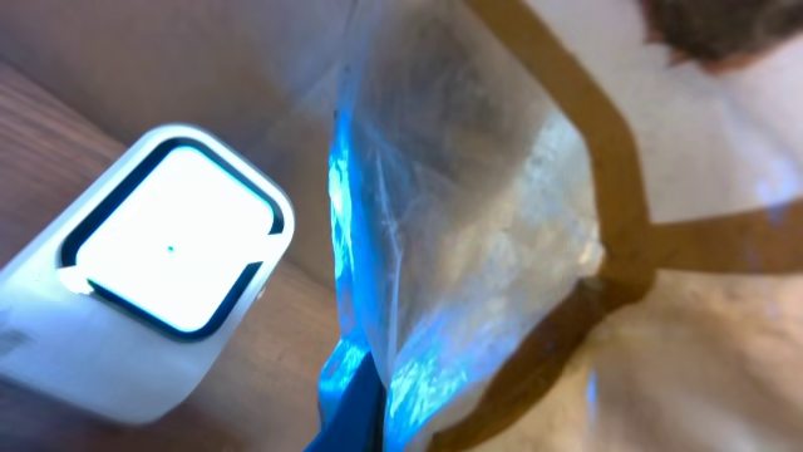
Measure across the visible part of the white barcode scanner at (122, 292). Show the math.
Physical size ~ 14.3 cm
Edges: (54, 395), (222, 144)
Size in the image = sqrt((222 - 54)**2 + (395 - 144)**2) = 302 px
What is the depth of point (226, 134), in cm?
26.2
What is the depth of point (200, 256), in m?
0.192
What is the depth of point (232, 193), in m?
0.207
